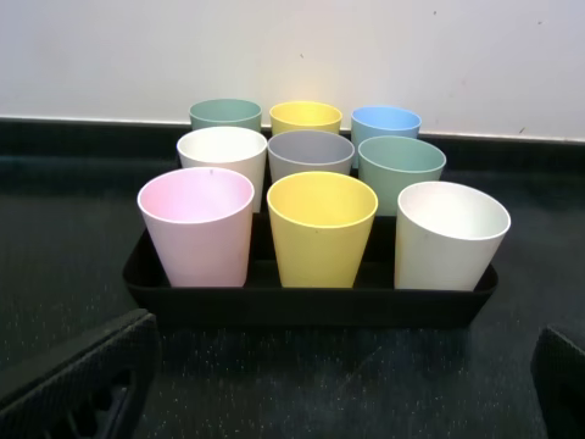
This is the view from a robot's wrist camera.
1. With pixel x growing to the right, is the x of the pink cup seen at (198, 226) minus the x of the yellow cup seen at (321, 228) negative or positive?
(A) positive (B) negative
(B) negative
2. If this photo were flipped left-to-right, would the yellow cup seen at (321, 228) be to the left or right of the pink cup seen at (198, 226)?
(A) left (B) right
(A) left
